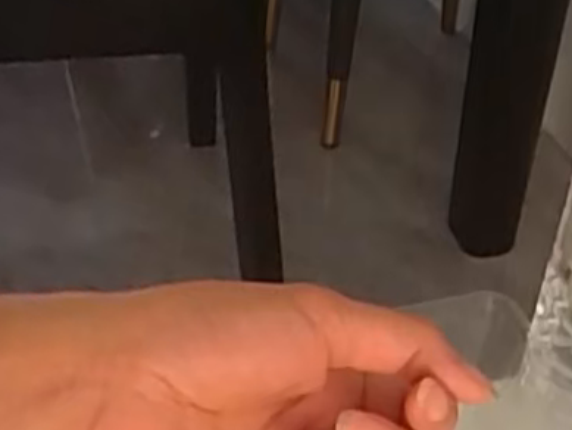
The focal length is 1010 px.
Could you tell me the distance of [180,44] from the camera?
0.698m

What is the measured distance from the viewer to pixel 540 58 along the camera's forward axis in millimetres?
1146

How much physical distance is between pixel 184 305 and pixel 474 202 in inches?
38.39

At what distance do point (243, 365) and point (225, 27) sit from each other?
0.437 metres

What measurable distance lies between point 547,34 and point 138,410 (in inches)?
36.90

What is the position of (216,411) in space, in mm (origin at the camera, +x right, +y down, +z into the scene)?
(-19, 55, 285)

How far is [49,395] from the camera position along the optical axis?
26.7 centimetres

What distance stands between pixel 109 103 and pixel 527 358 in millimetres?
866

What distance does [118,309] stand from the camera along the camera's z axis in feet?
0.912

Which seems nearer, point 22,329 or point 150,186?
point 22,329

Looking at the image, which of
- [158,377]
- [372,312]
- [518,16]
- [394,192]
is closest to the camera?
[158,377]

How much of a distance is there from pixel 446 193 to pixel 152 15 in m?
0.657

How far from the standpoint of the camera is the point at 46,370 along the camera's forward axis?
0.269 metres

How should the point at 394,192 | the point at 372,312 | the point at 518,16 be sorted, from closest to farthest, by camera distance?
the point at 372,312 < the point at 518,16 < the point at 394,192

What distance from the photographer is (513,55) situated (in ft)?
3.887

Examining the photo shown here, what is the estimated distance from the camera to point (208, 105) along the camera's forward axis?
1.204 metres

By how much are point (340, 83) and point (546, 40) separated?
254mm

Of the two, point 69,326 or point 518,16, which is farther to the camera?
point 518,16

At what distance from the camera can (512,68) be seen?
1200 millimetres

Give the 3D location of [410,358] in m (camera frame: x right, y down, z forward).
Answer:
(0.037, 0.042, 0.296)

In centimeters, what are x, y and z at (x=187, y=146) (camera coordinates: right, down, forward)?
(-12.3, -8.6, 127.5)

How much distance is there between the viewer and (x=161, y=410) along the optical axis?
0.890ft
